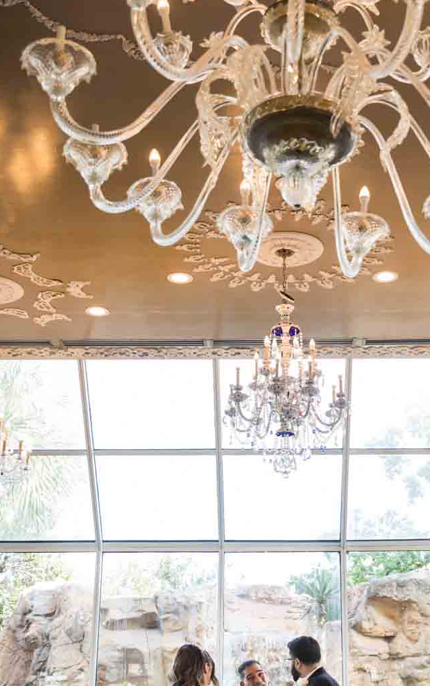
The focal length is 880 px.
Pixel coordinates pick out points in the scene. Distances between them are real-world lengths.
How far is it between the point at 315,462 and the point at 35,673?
11.2ft

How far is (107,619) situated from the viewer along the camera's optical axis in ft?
28.4

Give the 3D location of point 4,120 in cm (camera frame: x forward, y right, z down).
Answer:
(432, -99, -104)

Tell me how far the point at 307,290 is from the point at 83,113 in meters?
2.50

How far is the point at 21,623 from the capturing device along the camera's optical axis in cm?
870

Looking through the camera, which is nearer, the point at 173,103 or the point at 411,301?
the point at 173,103

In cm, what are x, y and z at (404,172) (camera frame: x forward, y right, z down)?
(465, 100, -89)

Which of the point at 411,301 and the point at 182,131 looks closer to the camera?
the point at 182,131

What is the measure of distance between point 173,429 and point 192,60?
522 cm

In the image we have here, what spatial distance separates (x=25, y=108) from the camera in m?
4.23

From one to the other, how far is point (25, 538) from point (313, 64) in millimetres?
7118

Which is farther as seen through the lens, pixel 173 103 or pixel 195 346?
pixel 195 346

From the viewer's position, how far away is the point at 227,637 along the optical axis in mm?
8505

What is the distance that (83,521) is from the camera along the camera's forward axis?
8905 millimetres

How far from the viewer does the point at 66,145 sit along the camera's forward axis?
2.80 m

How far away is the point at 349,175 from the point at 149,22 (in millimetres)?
1439

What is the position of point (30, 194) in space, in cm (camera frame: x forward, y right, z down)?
(499, -101, -81)

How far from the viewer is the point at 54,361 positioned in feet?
28.6

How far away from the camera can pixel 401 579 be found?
28.5 feet

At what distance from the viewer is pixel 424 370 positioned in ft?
28.2

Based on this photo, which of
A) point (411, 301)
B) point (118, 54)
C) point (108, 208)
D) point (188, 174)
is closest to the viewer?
point (108, 208)

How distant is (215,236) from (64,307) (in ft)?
5.69

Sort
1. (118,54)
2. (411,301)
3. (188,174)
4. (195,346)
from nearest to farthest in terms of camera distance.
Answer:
(118,54) < (188,174) < (411,301) < (195,346)
